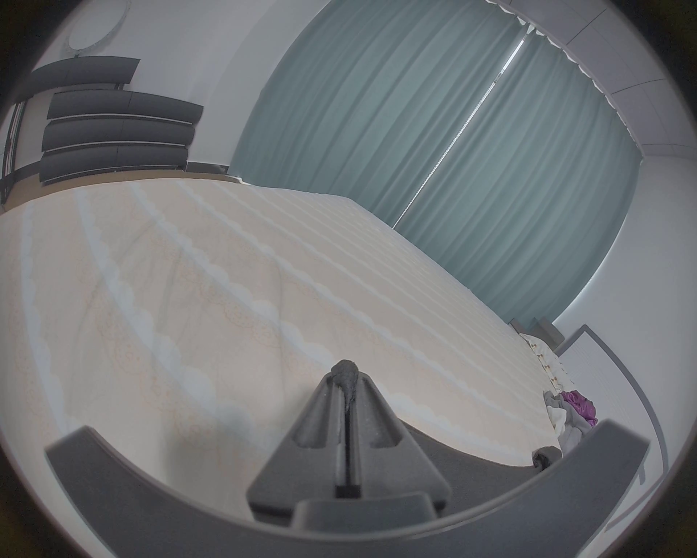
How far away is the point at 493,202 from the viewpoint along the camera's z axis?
1043mm

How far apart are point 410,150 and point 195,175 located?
179.4cm

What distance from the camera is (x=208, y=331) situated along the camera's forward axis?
108 millimetres

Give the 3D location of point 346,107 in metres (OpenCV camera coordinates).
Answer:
(-0.013, -1.258, 1.094)

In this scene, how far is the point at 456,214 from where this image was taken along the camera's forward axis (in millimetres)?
1147

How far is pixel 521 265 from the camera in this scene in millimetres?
1118

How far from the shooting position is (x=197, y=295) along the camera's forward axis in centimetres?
12.1

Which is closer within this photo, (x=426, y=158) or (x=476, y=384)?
(x=476, y=384)

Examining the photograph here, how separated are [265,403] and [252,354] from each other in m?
0.034

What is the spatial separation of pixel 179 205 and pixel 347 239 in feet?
1.062

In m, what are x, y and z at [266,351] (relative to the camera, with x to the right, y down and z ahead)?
(-0.058, 0.052, 0.123)

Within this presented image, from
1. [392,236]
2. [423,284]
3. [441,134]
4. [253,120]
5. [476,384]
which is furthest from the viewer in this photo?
[253,120]

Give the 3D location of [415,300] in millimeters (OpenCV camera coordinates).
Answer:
(131, 44, 357)

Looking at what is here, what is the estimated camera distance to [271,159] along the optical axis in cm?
139.1

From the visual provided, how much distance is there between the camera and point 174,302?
105mm

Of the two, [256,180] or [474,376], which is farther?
[256,180]

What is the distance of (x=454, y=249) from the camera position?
1227mm

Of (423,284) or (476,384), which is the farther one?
(423,284)

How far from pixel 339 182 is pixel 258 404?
1442mm

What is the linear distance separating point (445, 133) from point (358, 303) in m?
1.407

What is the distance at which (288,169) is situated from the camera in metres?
1.381

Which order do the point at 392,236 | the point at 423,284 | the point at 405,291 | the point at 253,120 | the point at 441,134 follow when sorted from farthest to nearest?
1. the point at 253,120
2. the point at 441,134
3. the point at 392,236
4. the point at 423,284
5. the point at 405,291

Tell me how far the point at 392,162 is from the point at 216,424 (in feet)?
4.746
